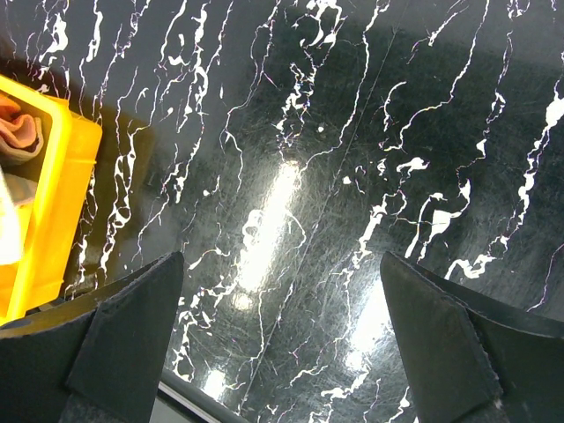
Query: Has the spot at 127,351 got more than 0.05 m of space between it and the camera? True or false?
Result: True.
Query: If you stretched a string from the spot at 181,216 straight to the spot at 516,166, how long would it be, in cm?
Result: About 29 cm, straight-line.
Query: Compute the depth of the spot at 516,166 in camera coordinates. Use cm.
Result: It's 25 cm away.
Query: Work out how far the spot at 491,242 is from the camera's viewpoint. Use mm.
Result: Around 256 mm.
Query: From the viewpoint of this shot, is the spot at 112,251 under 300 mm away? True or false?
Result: False.
